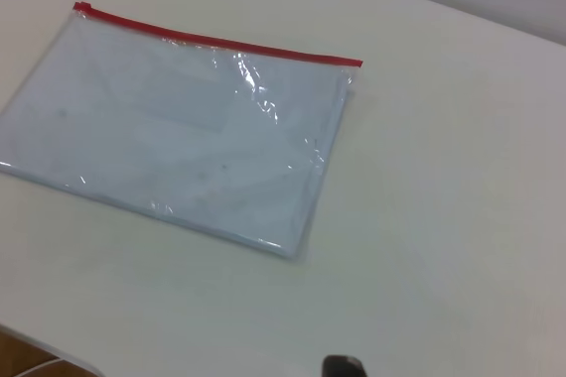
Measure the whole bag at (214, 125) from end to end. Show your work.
Physical span ~ 31.9 cm
Endpoints: (31, 71), (328, 160)
Span in pixels = sqrt((328 - 31)**2 + (160 - 71)**2) = 310 px
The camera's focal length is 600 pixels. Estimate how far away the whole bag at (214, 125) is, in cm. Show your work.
Distance = focal length * physical span / span in pixels = 600 * 31.9 / 310 = 61.7 cm
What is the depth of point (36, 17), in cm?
67.3
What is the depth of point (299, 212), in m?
0.558
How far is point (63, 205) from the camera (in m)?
0.548
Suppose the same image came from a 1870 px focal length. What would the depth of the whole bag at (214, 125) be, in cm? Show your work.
Distance = focal length * physical span / span in pixels = 1870 * 31.9 / 310 = 192.4 cm
